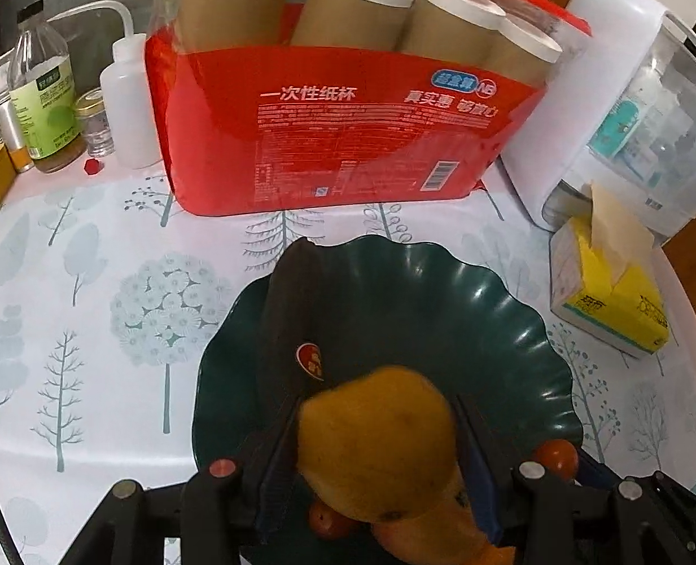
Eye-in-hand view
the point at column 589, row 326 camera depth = 26 cm
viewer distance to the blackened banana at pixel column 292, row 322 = 18 cm
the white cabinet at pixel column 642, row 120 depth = 26 cm
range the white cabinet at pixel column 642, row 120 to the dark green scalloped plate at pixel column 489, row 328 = 32 cm
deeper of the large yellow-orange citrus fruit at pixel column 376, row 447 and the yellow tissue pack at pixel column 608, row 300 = The yellow tissue pack
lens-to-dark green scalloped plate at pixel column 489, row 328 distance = 23 cm
